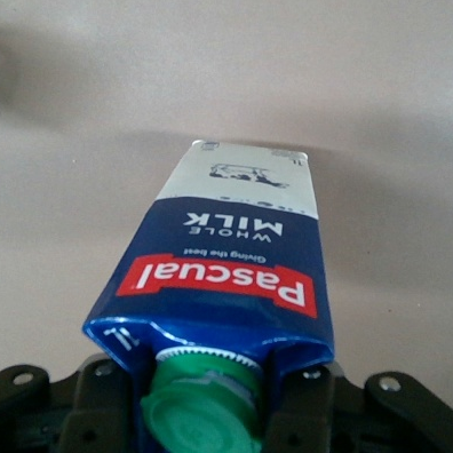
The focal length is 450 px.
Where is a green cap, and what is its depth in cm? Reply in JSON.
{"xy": [199, 407], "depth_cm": 10.5}
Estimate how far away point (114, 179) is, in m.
0.377
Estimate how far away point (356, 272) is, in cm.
38.8
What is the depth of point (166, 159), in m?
0.372
